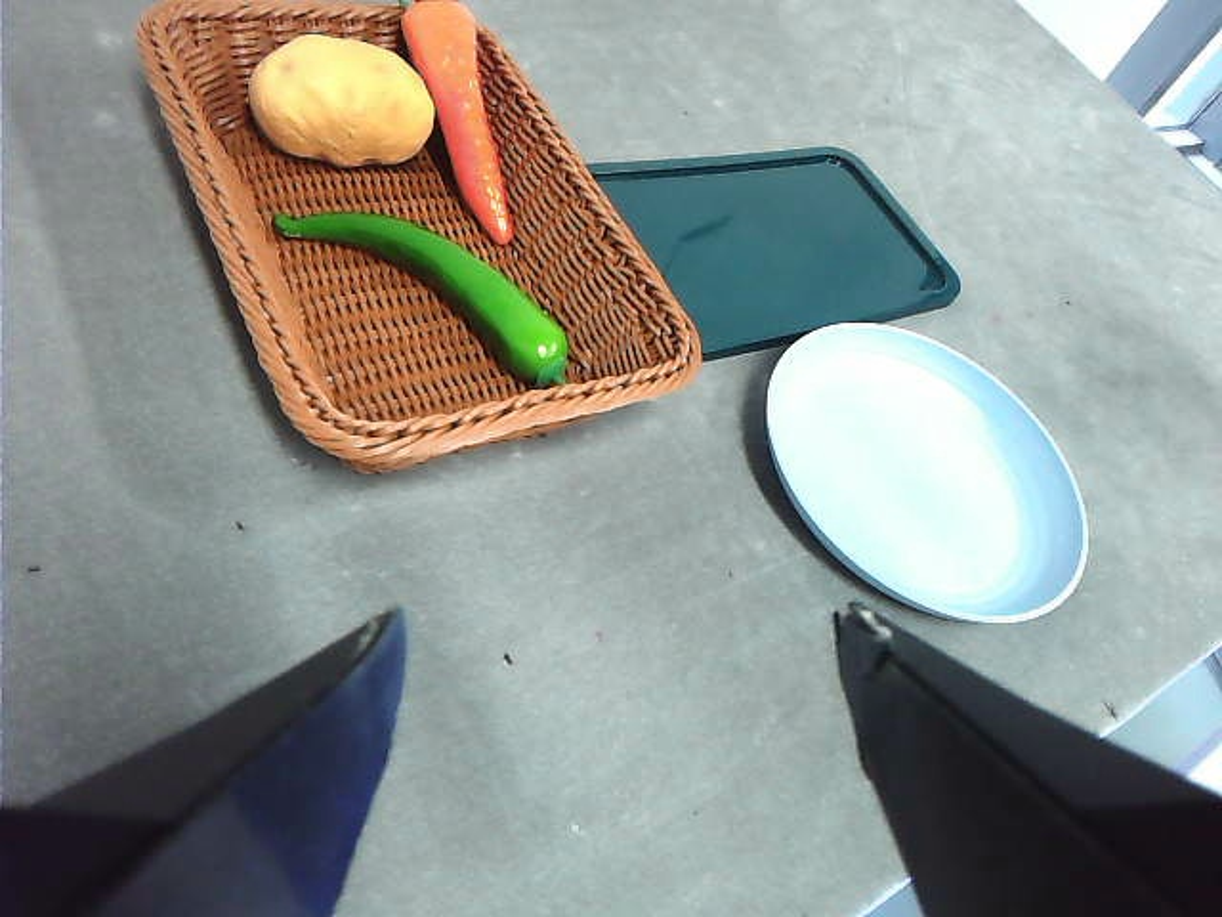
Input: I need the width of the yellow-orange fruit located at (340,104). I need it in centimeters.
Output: 6.3 cm.
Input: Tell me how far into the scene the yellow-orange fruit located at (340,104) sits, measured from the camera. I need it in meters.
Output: 0.438 m.
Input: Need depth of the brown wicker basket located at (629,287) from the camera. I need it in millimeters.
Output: 441 mm.
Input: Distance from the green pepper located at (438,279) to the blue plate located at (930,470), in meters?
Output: 0.302 m.
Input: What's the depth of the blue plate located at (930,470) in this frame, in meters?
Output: 0.516 m.
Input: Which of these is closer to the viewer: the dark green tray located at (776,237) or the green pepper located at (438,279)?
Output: The green pepper.
